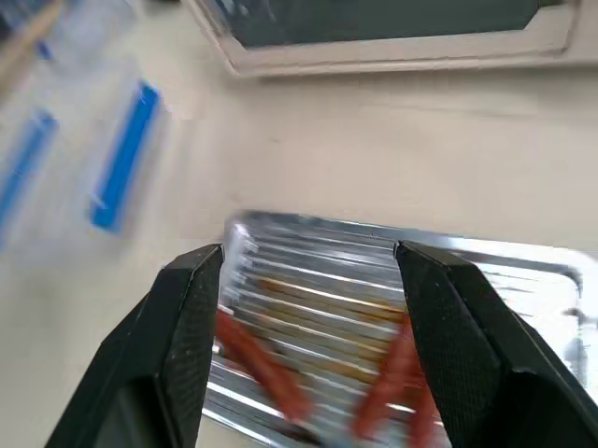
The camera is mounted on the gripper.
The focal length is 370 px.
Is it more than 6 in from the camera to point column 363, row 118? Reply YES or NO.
YES
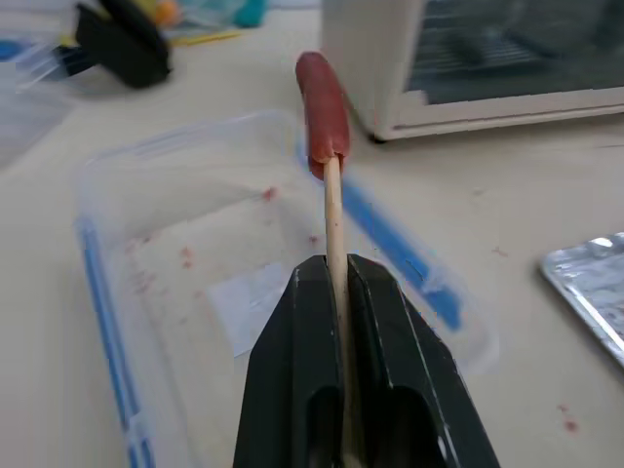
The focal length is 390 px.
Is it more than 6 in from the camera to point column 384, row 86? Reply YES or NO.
YES
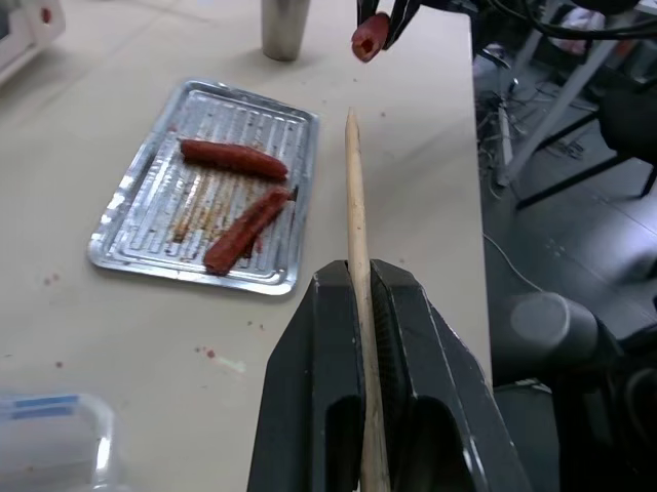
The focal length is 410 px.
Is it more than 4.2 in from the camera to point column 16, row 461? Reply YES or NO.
YES
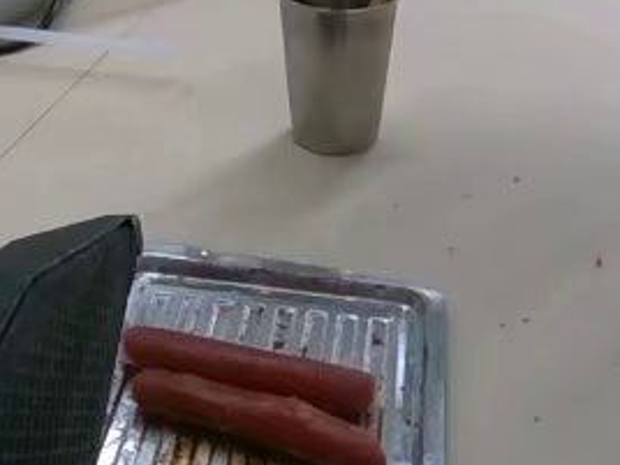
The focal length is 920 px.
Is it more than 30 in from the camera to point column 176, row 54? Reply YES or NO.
NO
